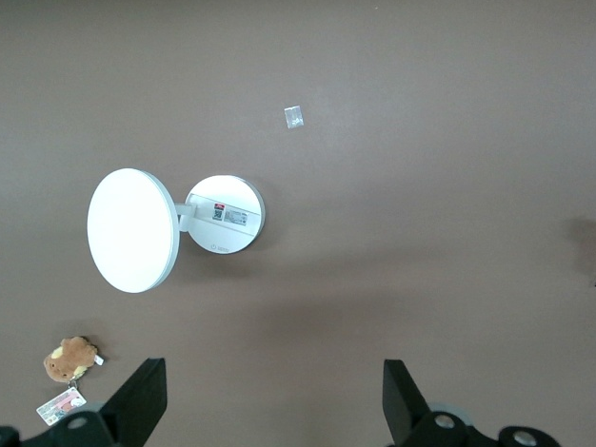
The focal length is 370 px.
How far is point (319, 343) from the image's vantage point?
59.9 centimetres

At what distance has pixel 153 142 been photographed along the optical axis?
0.574 metres

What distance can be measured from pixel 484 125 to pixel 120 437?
0.580 metres

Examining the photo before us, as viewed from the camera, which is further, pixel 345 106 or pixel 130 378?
pixel 345 106

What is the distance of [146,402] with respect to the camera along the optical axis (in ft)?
0.426

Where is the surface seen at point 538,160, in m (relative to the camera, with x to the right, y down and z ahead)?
(0.356, -0.094, 0.542)

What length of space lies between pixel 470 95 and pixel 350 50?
0.613 ft

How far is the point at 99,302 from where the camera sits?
0.614 meters

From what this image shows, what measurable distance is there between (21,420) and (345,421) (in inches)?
22.62

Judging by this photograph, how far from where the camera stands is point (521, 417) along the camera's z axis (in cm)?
59.2

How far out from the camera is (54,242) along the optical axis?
1.987 feet

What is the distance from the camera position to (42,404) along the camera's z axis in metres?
0.644

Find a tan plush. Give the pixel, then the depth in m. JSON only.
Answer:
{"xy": [70, 358], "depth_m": 0.590}

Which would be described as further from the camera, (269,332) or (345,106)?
(269,332)

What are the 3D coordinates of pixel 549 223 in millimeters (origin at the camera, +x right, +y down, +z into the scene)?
(381, -1, 552)

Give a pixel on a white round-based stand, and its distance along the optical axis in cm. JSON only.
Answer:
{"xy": [225, 214], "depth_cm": 55.2}

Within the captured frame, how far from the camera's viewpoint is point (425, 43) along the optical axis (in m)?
0.531

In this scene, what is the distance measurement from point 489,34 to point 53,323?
2.710ft

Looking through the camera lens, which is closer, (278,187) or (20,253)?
(278,187)
